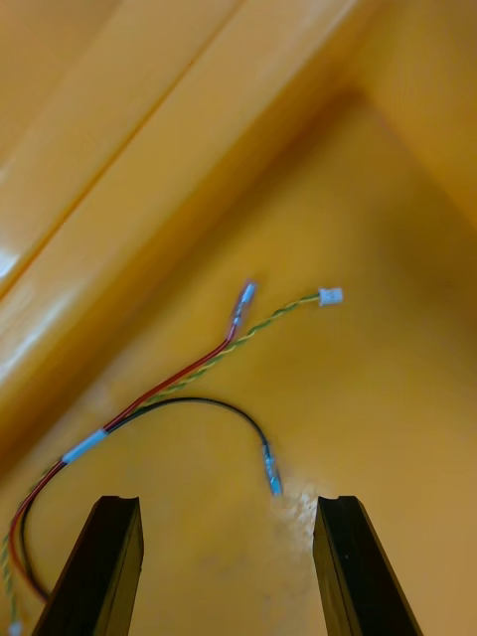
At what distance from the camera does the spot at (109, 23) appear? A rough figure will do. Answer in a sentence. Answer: That's 12 cm.
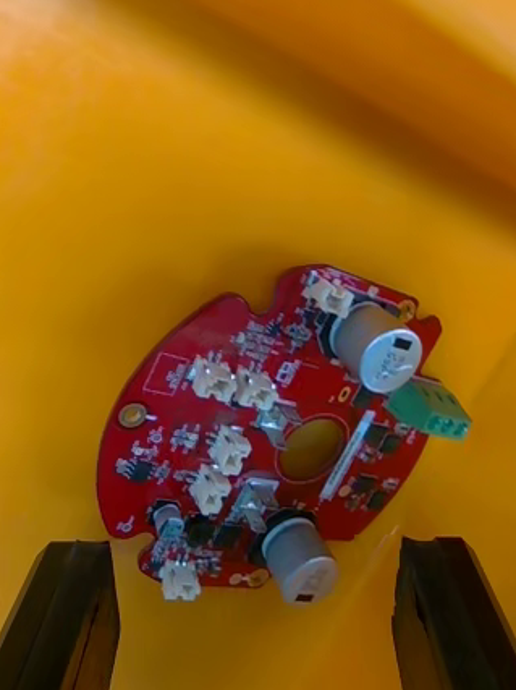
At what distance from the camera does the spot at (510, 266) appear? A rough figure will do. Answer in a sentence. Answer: That's 17 cm.
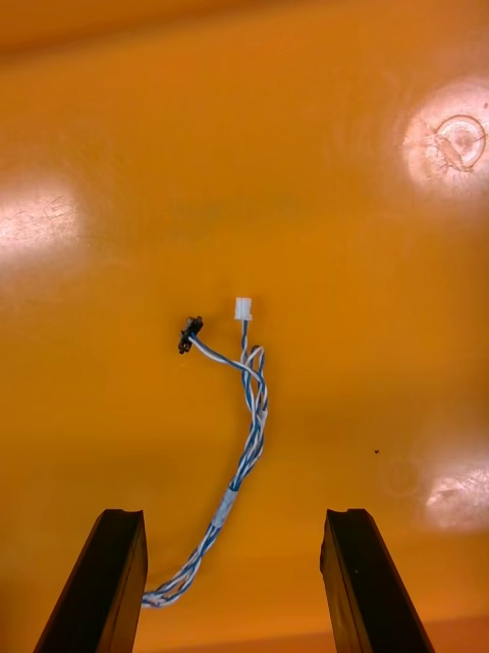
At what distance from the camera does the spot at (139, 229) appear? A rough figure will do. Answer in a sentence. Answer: That's 15 cm.
